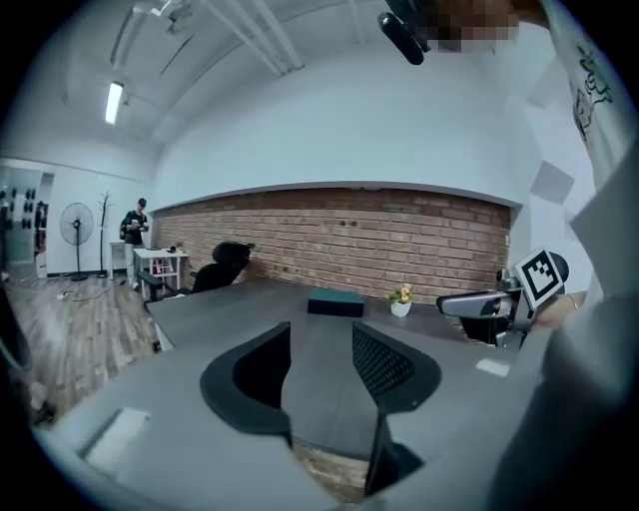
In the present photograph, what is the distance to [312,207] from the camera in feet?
3.324

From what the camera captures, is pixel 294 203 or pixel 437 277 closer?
pixel 437 277

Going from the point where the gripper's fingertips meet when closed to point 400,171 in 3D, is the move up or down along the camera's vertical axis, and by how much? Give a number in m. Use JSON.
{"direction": "up", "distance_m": 0.483}

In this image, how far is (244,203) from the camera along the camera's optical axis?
1238mm

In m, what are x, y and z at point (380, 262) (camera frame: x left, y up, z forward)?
(-0.366, -0.069, 0.863)

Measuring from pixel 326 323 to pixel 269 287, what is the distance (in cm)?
48.6

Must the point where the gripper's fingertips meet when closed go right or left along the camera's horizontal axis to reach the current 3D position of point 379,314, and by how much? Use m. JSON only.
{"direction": "right", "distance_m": 0.272}

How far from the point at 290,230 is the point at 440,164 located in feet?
3.372

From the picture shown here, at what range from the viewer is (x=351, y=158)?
2.572ft

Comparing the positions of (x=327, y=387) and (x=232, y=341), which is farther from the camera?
(x=232, y=341)

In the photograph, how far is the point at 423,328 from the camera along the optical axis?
50.5cm

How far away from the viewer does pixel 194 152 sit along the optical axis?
57.23 inches

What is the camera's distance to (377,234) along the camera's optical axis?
34.19 inches

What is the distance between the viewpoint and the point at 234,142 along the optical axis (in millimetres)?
1146

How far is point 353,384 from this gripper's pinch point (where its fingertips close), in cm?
30.2

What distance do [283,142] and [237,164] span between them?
482mm

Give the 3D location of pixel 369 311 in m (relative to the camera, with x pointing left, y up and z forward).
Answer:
(-0.241, -0.291, 0.677)

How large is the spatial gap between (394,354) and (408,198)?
0.967 meters

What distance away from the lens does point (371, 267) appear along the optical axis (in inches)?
34.68

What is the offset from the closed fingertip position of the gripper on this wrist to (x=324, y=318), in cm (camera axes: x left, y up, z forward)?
(-1.4, -22.2, 47.4)

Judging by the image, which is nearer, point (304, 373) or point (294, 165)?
point (304, 373)

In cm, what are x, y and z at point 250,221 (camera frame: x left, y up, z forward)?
(59.4, 26.1, 121.0)

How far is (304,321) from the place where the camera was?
0.544 meters

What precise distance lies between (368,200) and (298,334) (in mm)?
821

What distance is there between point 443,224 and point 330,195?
2.376ft

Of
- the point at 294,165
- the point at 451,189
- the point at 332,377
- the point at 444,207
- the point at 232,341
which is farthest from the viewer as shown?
the point at 294,165

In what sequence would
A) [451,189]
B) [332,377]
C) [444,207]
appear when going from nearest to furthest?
[332,377] < [451,189] < [444,207]
